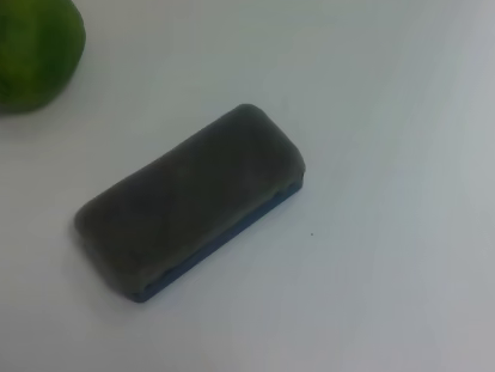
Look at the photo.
I'm wondering how far the sponge seen at <187, 199> is from the green fruit seen at <20, 42>.
[A] 0.25 m
[B] 0.41 m
[C] 0.16 m
[D] 0.10 m
Answer: D
How wide is the sponge seen at <187, 199> where the fingers would close on it?
[A] 0.05 m
[B] 0.07 m
Answer: A
How long is the sponge seen at <187, 199>, as best you can tell?
[A] 0.20 m
[B] 0.09 m
Answer: B
